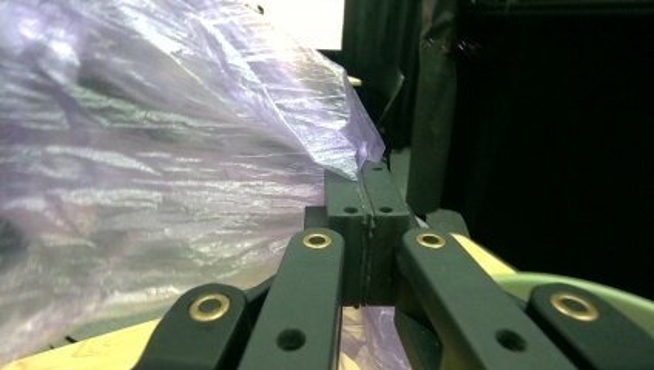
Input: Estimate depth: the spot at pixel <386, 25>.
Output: 238.2 centimeters
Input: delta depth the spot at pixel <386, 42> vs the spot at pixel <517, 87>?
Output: 125.9 centimeters
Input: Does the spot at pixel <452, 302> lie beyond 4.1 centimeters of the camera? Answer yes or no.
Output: Yes
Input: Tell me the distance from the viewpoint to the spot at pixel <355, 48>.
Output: 235.6 centimeters
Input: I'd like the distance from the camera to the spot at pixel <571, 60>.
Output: 100.3 centimeters
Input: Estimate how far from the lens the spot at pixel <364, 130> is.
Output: 10.9 centimeters
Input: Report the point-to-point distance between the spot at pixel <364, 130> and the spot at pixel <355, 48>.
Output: 244.5 centimeters
